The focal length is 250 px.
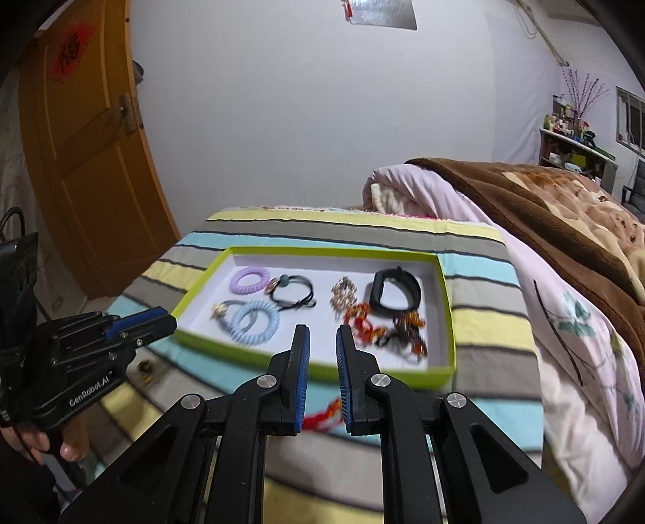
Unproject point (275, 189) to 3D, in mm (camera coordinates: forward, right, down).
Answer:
(1302, -250, -446)

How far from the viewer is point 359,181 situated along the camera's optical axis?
1346 mm

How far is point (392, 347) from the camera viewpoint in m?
0.216

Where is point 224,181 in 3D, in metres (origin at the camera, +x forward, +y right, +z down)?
(1.222, -0.525, -0.489)

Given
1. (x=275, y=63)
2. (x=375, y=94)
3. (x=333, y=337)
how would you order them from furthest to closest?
(x=375, y=94)
(x=275, y=63)
(x=333, y=337)

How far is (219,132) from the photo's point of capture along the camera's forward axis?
1.051 meters

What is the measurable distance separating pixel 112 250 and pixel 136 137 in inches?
25.26

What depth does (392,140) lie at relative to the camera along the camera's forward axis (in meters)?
1.220

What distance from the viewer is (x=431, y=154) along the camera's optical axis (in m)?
1.295

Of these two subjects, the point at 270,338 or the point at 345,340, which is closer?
the point at 345,340

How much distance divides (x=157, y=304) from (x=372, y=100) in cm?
132.2

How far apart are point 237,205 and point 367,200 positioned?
2.757 feet

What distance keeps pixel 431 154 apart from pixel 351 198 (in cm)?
58.4

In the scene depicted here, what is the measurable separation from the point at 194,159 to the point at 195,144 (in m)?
0.082

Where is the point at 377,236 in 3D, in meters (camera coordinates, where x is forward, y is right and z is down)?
(0.368, 0.085, -0.051)

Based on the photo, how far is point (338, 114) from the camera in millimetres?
1100

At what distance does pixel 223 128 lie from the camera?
104.3cm

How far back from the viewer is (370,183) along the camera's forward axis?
2.425ft

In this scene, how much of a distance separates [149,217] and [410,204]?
1.059 meters

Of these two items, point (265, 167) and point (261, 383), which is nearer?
point (261, 383)

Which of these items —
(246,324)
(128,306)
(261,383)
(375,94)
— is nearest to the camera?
(261,383)

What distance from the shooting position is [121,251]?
3.265 feet

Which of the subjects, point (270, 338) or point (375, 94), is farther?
point (375, 94)
